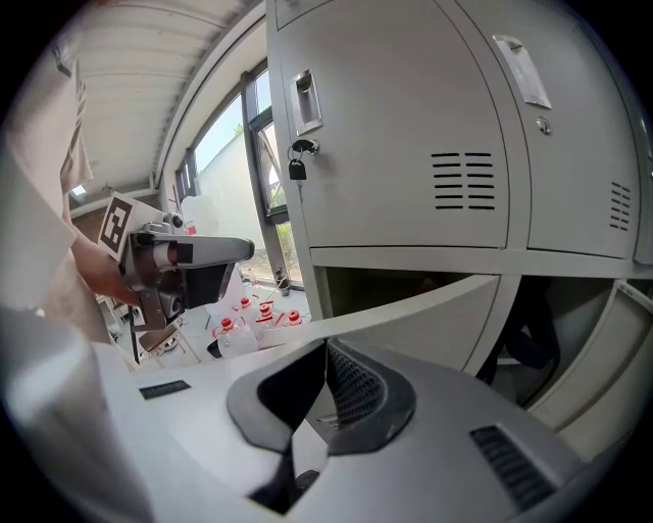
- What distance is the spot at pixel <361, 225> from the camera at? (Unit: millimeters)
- 191 millimeters
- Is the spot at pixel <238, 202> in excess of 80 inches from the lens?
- No
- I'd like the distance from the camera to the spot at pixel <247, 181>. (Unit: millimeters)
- 1280 millimeters
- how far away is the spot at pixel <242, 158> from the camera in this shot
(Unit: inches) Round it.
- 48 inches
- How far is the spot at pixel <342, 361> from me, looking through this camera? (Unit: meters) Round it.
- 0.09 meters
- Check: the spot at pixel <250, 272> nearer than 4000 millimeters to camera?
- Yes
